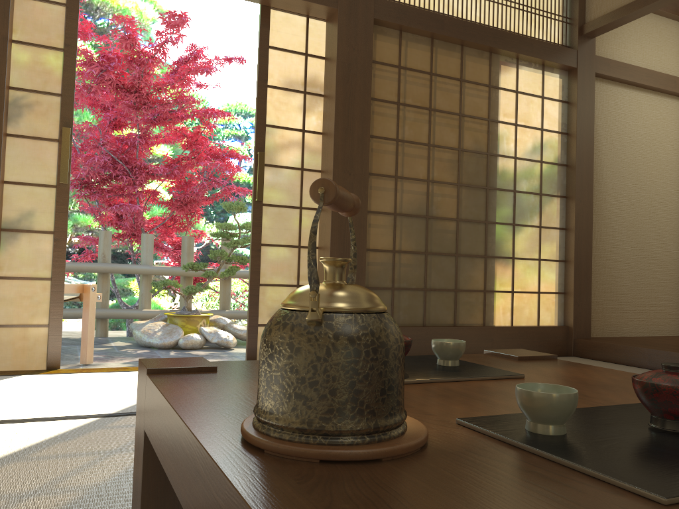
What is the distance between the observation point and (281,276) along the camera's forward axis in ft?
12.2

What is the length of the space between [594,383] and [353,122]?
283 cm

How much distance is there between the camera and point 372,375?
0.62 metres

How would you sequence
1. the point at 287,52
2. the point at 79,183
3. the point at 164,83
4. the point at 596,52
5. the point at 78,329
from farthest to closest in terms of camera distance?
1. the point at 78,329
2. the point at 79,183
3. the point at 164,83
4. the point at 596,52
5. the point at 287,52

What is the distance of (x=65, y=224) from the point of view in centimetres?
318

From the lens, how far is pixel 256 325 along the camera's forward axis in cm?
362

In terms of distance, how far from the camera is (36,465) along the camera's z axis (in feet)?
5.14

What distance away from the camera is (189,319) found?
524 cm

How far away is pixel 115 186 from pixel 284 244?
3.35 metres

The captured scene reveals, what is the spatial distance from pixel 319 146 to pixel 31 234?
5.83ft

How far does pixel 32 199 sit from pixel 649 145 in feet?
15.4

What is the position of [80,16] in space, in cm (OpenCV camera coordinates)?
(-273, -251, 620)

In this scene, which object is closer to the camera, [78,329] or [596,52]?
[596,52]

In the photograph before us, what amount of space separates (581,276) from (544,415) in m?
4.15

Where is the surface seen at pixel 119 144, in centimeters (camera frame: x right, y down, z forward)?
(-244, -122, 651)

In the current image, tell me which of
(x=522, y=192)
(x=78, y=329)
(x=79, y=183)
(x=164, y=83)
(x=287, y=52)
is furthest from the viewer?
(x=78, y=329)

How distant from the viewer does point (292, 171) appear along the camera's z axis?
3756 millimetres

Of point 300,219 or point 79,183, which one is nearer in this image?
point 300,219

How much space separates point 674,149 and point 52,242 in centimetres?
494

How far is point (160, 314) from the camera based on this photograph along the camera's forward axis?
558cm

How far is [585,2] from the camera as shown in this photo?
181 inches

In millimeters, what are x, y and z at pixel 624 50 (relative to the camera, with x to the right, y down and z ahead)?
(2374, -1701, 4889)

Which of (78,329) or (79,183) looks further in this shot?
(78,329)
